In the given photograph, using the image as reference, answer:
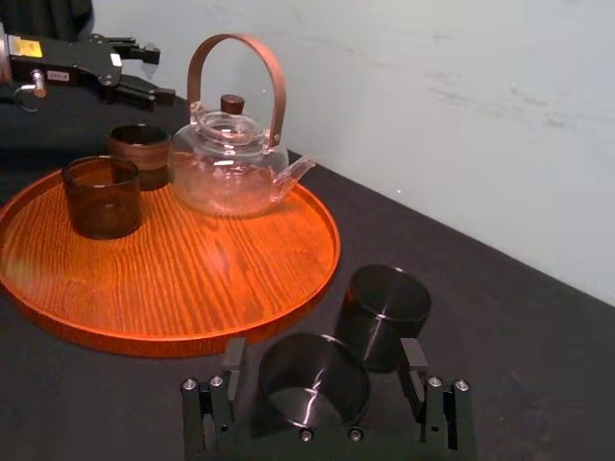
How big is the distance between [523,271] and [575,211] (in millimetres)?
90

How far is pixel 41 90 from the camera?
0.353m

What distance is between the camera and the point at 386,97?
1.739 feet

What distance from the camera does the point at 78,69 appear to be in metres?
0.380

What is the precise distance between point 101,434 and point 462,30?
52.4 centimetres

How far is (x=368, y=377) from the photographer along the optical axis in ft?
0.745

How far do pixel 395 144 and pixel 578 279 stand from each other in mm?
292

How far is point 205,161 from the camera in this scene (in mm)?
407

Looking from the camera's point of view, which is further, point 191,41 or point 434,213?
point 191,41

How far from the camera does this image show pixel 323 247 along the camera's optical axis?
16.61 inches

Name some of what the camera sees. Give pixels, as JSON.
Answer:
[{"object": "glass teapot", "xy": [232, 163]}]

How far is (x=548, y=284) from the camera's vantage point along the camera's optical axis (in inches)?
17.71

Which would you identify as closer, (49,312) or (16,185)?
(49,312)

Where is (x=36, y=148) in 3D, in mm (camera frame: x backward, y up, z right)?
(-500, 118, -365)

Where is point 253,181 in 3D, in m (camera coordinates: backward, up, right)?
(-0.416, 0.060, -0.062)

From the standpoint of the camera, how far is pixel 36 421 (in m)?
0.222

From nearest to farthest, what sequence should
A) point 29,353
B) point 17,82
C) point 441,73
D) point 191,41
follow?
point 29,353 < point 17,82 < point 441,73 < point 191,41

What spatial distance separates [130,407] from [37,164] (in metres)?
0.376
